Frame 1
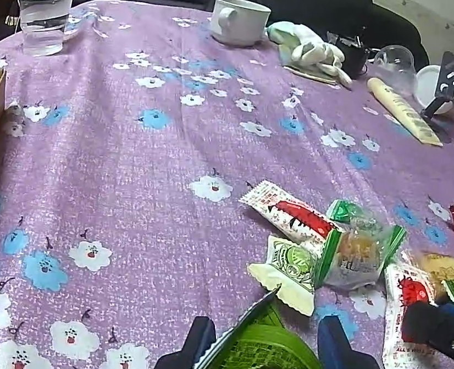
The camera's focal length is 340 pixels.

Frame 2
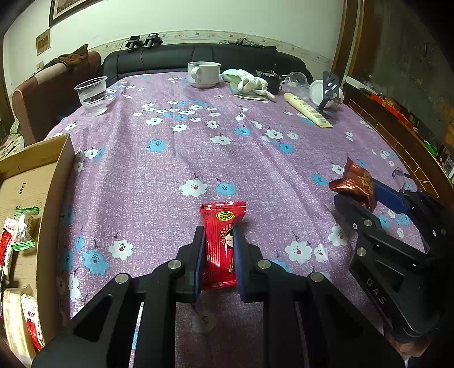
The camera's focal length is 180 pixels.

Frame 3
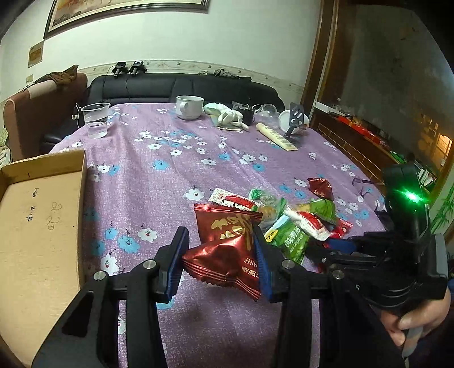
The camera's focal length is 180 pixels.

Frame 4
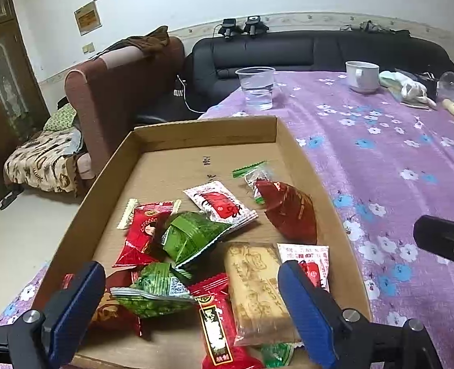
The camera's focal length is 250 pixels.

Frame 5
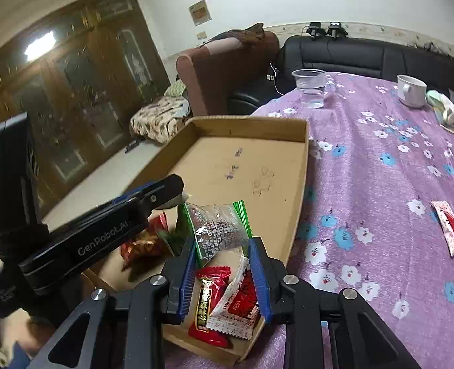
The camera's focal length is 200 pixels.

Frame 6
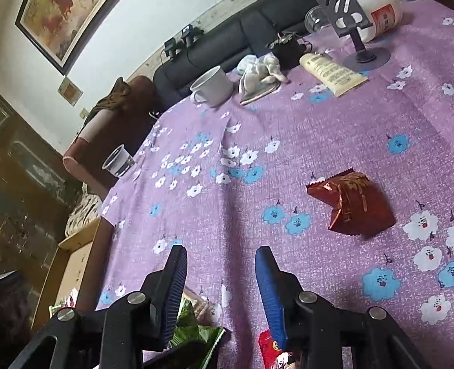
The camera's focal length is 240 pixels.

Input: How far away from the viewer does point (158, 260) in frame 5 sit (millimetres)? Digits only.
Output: 195
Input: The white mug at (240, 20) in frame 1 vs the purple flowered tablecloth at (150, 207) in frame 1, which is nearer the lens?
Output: purple flowered tablecloth
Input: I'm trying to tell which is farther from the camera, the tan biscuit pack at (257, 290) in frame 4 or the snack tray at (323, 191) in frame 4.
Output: snack tray
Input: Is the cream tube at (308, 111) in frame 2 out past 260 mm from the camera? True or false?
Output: True
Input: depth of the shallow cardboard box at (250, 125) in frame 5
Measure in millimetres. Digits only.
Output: 314
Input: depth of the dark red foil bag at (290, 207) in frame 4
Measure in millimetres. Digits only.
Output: 188
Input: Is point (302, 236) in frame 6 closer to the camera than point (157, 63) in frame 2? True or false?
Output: True
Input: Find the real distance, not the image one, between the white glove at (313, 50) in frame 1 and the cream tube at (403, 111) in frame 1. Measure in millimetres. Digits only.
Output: 148
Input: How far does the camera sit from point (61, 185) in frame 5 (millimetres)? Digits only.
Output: 2119
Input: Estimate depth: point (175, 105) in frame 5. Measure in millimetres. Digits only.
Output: 2078
